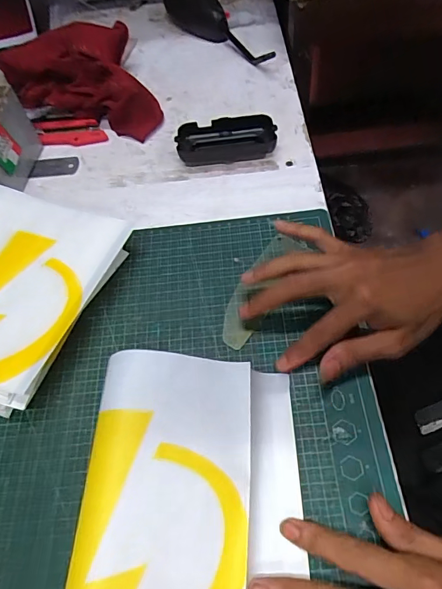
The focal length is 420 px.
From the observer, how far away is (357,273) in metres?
0.318

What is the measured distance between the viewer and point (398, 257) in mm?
334

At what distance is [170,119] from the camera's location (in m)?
0.549

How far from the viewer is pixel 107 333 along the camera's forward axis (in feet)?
1.253

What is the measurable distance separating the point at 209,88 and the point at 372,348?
1.477ft

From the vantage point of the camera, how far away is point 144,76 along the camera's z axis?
24.19 inches

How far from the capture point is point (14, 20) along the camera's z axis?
64.9 centimetres

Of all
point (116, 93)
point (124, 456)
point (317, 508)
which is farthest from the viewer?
point (116, 93)

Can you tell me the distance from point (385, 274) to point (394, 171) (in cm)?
131.7

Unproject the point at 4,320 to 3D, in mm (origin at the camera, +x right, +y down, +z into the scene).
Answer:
(-186, 22, 365)

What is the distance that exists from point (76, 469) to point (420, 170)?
1483 mm

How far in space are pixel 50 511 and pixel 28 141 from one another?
0.433 m

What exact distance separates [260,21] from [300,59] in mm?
118

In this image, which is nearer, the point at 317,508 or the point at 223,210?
the point at 317,508

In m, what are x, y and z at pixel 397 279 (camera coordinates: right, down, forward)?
(0.133, -0.012, 0.316)

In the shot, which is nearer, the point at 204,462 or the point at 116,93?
the point at 204,462

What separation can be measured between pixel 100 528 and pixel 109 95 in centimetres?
48.4

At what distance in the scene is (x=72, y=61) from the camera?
0.514 metres

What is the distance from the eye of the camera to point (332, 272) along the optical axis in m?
0.325

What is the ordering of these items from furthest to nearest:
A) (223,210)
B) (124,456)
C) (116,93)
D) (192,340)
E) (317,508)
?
(116,93), (223,210), (192,340), (317,508), (124,456)

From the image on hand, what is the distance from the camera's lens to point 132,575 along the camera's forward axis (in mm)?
236

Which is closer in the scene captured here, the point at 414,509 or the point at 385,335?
the point at 385,335

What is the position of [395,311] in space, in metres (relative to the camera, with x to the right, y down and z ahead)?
(0.129, 0.012, 0.308)
